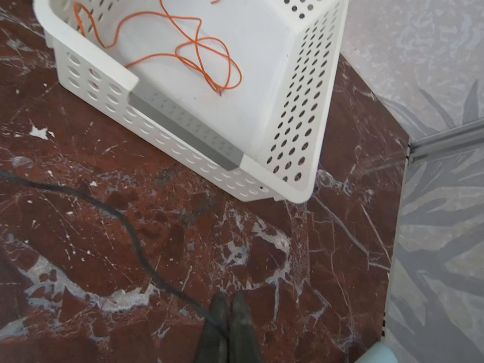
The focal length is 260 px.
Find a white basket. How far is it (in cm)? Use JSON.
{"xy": [245, 136], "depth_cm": 29.1}
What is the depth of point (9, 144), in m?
0.19
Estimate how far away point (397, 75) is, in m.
0.47
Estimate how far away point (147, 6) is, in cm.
27.1
